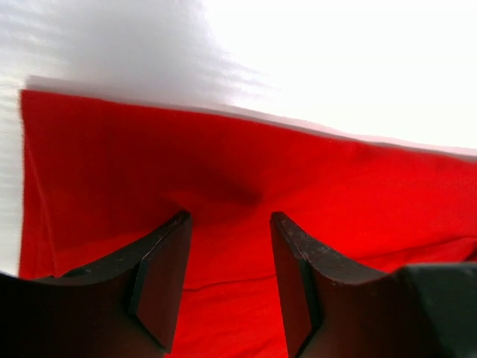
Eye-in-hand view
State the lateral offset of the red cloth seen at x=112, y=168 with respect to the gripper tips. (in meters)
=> 0.048 meters left
